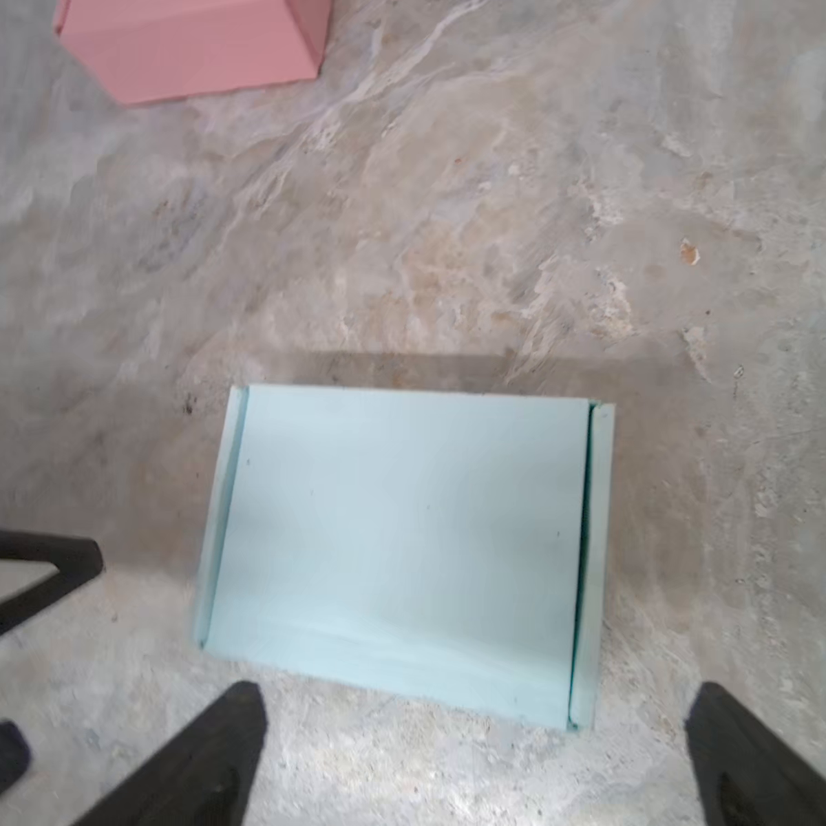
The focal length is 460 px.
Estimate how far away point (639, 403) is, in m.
0.200
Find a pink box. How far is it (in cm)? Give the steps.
Pixel: (157, 49)
Opposite edges: (70, 51), (323, 51)
Size in the image = 323 − 70 = 253 px
True size ≈ 15.3 cm
Depth = focal length × true size ÷ size in the image = 460 × 15.3 ÷ 253 = 27.8 cm
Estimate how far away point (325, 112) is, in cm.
26.8
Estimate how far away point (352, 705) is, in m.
0.207
